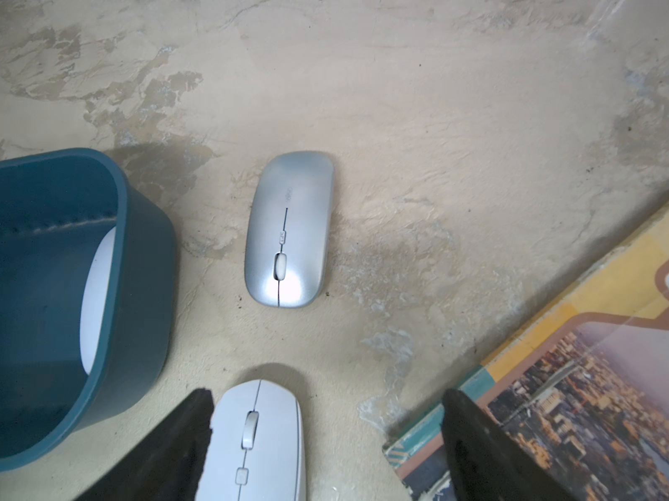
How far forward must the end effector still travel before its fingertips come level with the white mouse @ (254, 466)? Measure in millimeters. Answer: 22 mm
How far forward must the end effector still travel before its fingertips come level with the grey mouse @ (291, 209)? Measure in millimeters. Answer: 120 mm
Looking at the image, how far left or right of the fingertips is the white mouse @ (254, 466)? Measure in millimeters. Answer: Left 39 mm
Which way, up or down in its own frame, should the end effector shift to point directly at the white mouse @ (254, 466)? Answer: Down
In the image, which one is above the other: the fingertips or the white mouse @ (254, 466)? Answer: The fingertips
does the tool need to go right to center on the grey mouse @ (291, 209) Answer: No
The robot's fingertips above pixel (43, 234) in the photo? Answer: No
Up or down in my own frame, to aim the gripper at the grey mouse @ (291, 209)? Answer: Up
